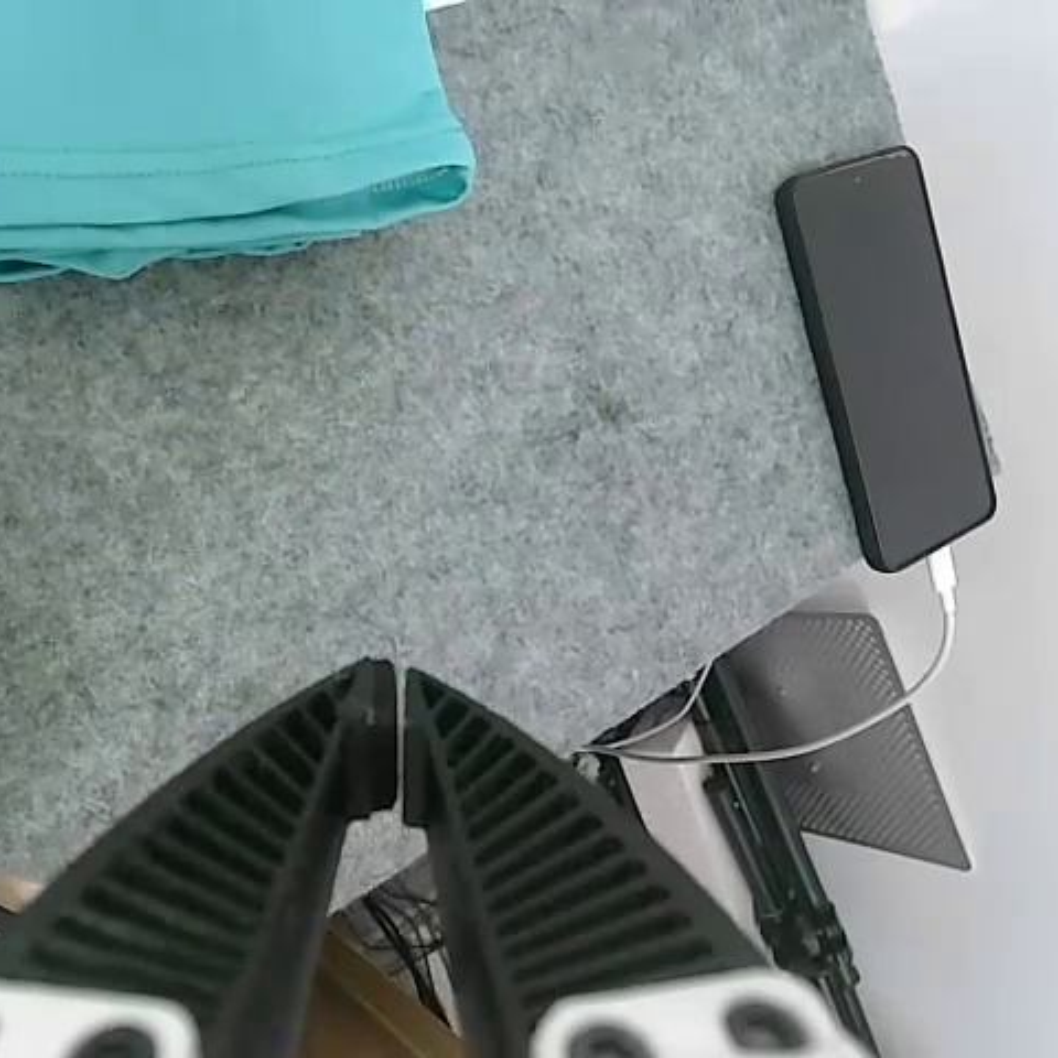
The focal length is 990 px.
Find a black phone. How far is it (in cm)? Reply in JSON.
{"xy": [889, 351], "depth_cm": 41.3}
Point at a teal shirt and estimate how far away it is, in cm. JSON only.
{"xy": [148, 109], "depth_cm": 24.0}
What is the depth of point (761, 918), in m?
1.138
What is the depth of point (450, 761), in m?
0.112
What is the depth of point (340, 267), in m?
0.299
